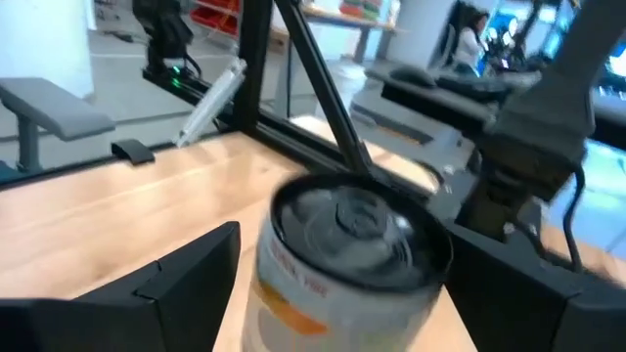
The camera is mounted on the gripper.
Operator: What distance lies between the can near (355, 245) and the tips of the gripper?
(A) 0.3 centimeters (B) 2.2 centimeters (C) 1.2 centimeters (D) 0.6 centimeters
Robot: (B) 2.2 centimeters
